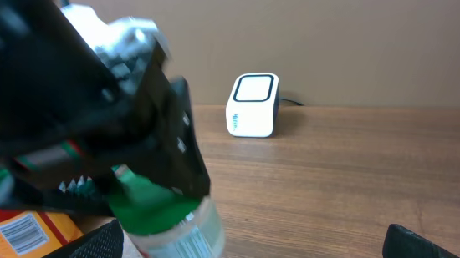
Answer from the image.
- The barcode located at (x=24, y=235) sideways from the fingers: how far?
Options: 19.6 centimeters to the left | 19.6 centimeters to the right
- 19.6 centimeters to the left
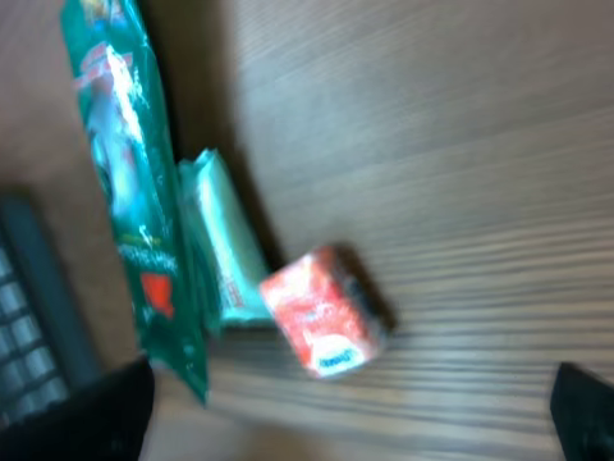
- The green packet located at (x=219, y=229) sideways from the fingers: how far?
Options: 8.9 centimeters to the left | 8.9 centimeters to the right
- 8.9 centimeters to the left
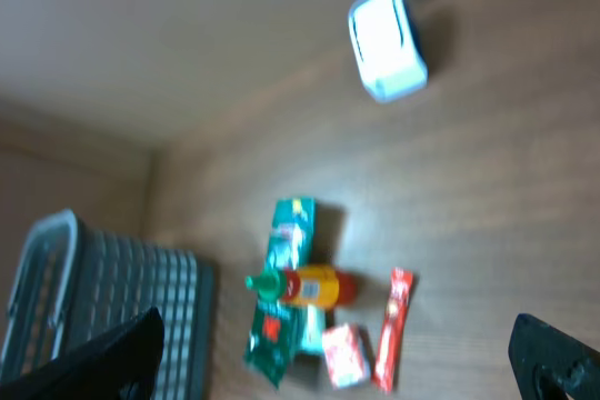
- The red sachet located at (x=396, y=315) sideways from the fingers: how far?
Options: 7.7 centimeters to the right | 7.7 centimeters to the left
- 7.7 centimeters to the right
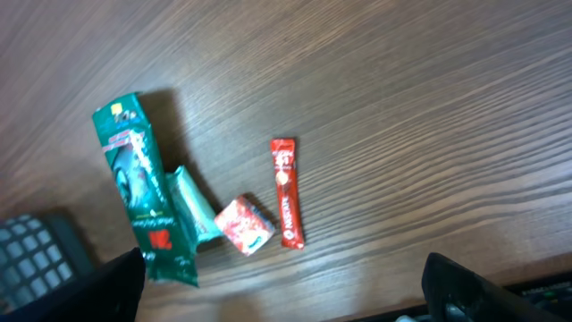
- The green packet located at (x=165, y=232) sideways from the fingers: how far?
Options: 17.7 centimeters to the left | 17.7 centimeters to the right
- 17.7 centimeters to the left
